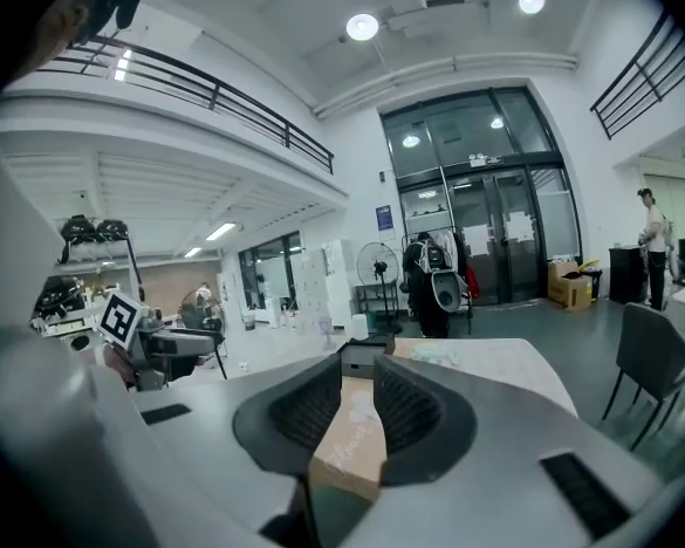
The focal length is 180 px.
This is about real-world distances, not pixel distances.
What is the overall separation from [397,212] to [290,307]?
12.674 feet

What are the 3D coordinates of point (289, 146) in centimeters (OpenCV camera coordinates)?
(-91.8, -212.6, 256.2)

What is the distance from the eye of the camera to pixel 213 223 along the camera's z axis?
341.1 cm

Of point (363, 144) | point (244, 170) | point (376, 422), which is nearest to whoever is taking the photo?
point (376, 422)

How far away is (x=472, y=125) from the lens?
8.035ft

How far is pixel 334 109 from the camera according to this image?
10.414 ft

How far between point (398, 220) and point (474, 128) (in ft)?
8.799

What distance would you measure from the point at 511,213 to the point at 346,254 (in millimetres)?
3348

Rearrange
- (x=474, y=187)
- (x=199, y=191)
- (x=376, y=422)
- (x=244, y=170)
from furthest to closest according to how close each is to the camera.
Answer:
(x=474, y=187) > (x=199, y=191) > (x=244, y=170) > (x=376, y=422)

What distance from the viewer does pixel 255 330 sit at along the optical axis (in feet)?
15.937

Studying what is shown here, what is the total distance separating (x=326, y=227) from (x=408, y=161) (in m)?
2.328

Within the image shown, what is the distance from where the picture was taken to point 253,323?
5.229m

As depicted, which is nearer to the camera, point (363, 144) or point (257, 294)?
point (363, 144)

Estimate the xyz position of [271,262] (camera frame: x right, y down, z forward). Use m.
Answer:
(-2.254, -0.342, 5.426)

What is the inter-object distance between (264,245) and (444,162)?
17.871ft

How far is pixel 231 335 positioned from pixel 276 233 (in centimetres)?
320.3

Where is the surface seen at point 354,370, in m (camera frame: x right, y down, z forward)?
(0.042, 0.379, 0.647)

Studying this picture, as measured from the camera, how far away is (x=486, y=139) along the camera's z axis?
2379mm

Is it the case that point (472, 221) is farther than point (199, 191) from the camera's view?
Yes

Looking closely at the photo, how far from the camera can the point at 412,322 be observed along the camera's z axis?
116.41 inches

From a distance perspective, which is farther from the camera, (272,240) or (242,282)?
(242,282)

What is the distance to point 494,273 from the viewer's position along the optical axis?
2.692m

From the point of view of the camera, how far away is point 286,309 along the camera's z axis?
5275 millimetres
